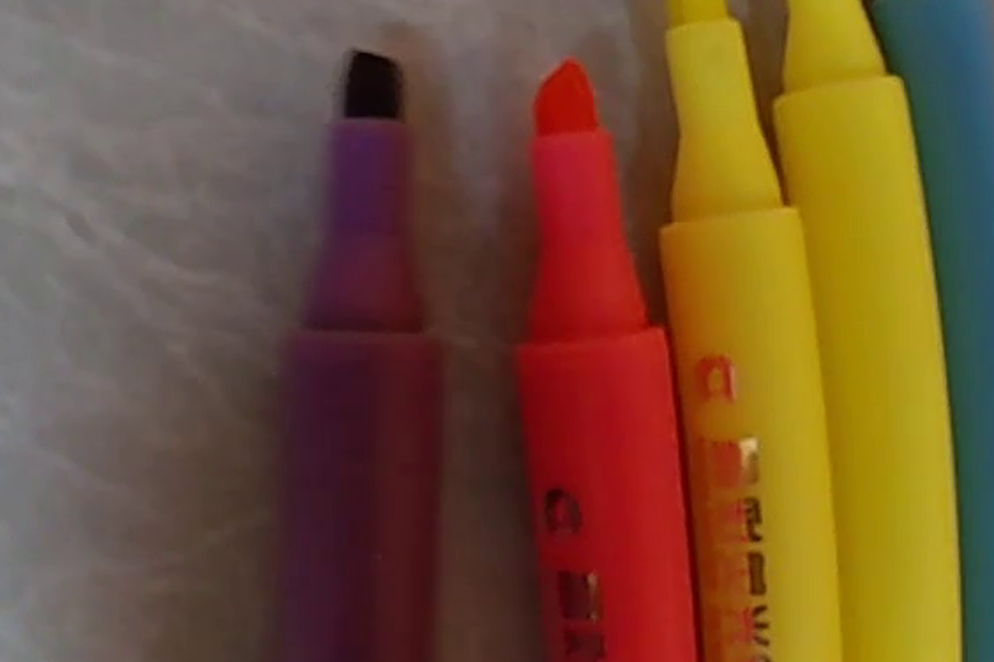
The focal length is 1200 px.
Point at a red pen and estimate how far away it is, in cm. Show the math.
Location: (588, 368)
Endpoints: (527, 444), (676, 430)
Size in the image = sqrt((676 - 527)^2 + (444 - 430)^2) = 150 px
Actual size: about 1.4 cm
Distance = focal length * actual size / size in the image = 1200 * 1.4 / 150 = 11.2 cm
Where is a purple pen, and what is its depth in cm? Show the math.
Location: (361, 456)
Endpoints: (283, 552), (435, 556)
Size in the image = sqrt((435 - 283)^2 + (556 - 552)^2) = 152 px
Actual size: about 1.4 cm
Distance = focal length * actual size / size in the image = 1200 * 1.4 / 152 = 11.1 cm
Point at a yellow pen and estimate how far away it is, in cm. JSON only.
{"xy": [841, 117], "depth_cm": 11.0}
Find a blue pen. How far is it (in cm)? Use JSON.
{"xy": [934, 11], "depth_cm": 11.2}
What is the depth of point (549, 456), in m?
0.108
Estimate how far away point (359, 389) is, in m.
0.105
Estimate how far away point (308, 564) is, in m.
0.106
